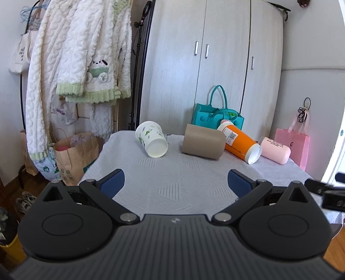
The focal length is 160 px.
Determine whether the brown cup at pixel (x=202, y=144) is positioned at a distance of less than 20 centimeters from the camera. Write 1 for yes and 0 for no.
0
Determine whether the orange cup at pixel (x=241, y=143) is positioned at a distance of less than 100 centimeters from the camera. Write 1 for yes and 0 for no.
1
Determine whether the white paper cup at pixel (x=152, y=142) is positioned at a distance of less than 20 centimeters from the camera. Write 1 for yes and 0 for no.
0
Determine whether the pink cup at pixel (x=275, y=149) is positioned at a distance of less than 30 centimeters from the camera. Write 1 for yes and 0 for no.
0
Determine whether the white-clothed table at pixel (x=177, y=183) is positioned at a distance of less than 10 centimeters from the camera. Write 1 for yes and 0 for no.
0
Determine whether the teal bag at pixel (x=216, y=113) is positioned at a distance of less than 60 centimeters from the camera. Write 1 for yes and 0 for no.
0
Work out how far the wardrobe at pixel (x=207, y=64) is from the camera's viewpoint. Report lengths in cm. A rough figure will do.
95
